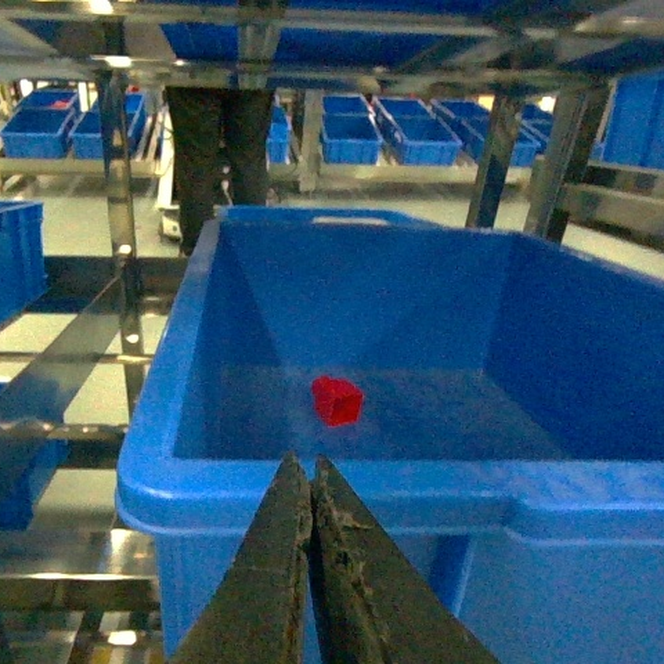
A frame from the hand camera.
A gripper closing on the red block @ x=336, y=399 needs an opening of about 5 centimetres.
